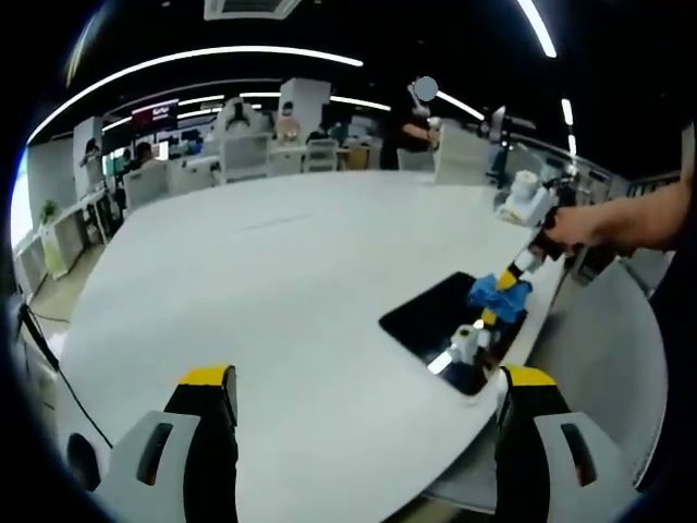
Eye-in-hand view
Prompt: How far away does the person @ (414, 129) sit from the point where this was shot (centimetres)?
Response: 151.8 cm.

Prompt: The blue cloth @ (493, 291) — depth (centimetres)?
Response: 33.9 cm from the camera.

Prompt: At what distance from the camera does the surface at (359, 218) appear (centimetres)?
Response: I'd say 62.4 cm.

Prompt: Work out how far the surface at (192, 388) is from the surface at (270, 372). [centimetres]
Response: Close to 16.4 cm.

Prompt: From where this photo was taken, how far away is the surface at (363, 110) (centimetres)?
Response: Approximately 386.0 cm.

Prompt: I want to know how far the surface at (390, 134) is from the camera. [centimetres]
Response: I'd estimate 164.9 cm.

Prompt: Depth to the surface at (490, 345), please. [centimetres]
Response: Approximately 26.3 cm.

